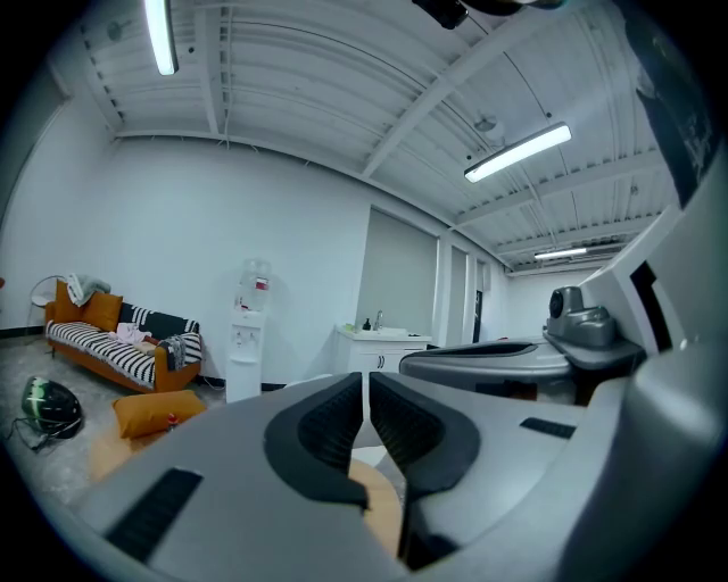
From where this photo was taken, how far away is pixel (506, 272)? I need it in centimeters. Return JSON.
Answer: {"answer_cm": 379.7}
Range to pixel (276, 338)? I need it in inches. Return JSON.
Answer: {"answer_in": 62.7}
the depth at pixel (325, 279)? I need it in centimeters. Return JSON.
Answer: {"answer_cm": 185.8}
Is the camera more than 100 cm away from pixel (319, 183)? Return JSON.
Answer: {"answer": true}
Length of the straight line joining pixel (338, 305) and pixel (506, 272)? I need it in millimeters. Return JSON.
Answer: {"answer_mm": 4562}
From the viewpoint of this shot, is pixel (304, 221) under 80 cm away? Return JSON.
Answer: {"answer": false}
